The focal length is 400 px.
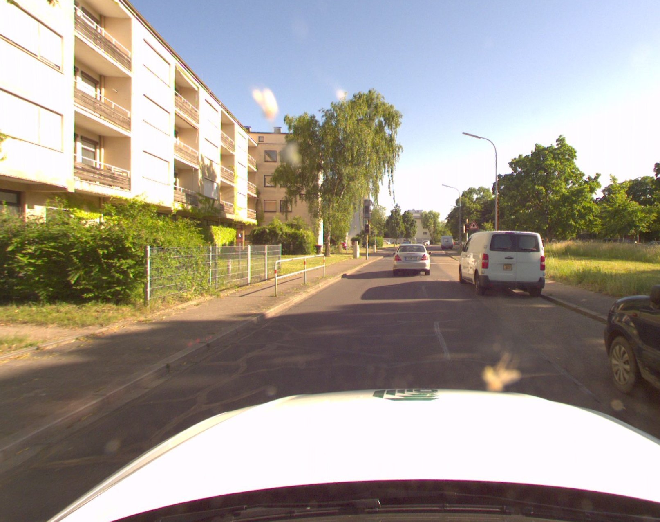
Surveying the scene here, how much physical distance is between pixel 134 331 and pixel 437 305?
6049 millimetres

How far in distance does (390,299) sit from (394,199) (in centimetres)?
2098

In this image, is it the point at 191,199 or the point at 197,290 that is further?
the point at 191,199

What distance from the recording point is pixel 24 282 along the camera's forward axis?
8951 millimetres

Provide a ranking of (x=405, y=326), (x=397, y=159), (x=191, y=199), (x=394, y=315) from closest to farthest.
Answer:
(x=405, y=326) → (x=394, y=315) → (x=191, y=199) → (x=397, y=159)

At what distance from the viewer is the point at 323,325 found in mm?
7651

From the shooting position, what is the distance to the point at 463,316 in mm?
7772

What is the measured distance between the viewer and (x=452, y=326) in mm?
6893

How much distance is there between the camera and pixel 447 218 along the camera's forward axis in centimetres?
7382

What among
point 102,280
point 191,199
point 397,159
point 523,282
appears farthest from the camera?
point 397,159

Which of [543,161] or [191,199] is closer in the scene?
[191,199]

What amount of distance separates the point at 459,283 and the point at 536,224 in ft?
107

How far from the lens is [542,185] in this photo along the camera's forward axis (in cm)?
4016

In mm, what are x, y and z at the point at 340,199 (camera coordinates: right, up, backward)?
(1057, 4678, -30759)

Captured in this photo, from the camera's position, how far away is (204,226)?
34.5m

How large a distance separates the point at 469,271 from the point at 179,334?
8.65 m

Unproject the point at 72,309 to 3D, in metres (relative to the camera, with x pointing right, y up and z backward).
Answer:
(-4.57, -0.84, -8.32)

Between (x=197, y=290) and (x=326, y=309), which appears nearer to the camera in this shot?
(x=326, y=309)

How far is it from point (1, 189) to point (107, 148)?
225 inches

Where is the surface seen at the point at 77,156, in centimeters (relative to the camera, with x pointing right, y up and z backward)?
(-1044, 447, -1892)

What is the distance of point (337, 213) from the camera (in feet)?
100

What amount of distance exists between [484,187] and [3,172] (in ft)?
233

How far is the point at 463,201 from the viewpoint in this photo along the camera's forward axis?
7044 cm
